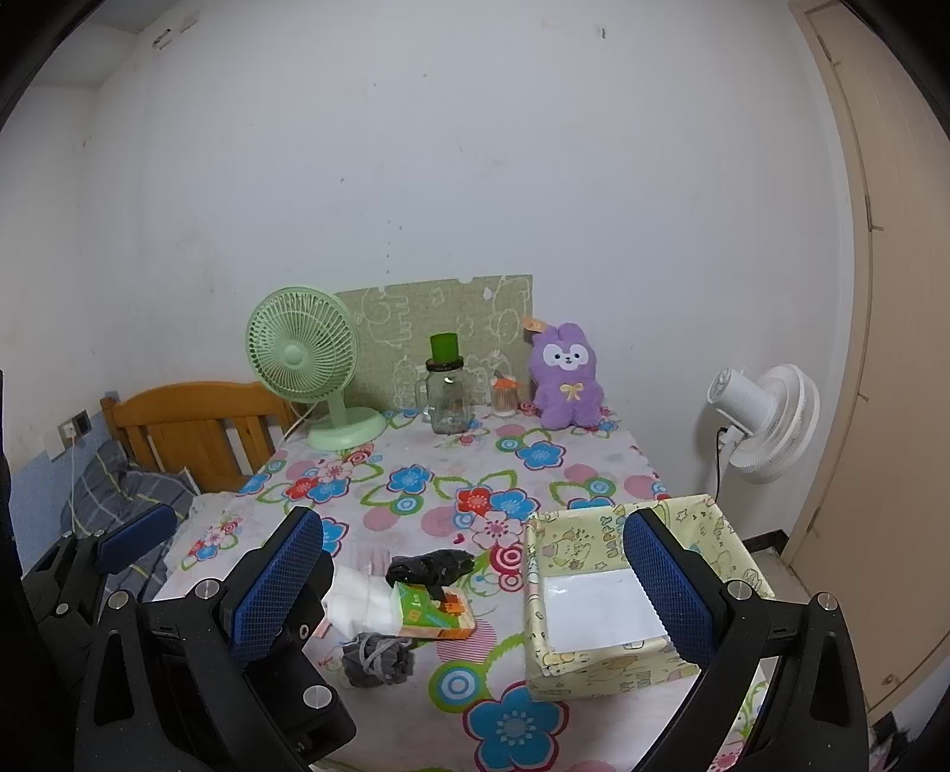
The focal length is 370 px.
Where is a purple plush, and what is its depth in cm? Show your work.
Position in the image: (564, 377)
Edges: (534, 381), (595, 373)
Apparent size = sqrt((595 - 534)^2 + (381 - 373)^2) = 62 px
Physical size: about 12.3 cm
Distance = focal length * physical size / apparent size = 370 * 12.3 / 62 = 73.4 cm
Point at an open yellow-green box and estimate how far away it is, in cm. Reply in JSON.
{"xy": [534, 594], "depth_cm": 24.1}
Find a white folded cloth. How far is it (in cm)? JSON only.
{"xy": [362, 600], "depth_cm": 30.6}
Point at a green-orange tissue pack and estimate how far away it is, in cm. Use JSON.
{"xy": [433, 611], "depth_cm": 29.5}
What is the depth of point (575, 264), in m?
0.70
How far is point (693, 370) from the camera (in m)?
0.78
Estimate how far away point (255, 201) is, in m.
0.65
